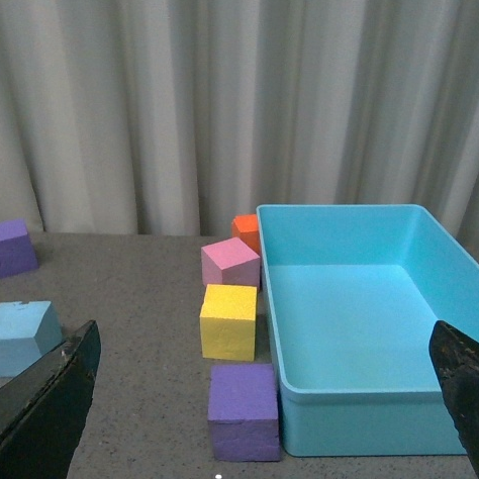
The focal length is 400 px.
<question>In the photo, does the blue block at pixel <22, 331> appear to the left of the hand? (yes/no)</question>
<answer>yes</answer>
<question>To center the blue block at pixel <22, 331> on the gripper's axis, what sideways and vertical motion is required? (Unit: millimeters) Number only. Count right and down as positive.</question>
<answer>-218, 220</answer>
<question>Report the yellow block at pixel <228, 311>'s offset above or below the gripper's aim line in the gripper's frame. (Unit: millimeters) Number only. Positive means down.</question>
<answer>215</answer>
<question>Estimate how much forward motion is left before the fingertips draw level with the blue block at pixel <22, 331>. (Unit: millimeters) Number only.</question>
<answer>236</answer>
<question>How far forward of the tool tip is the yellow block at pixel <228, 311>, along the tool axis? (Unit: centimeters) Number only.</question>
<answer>26.4</answer>
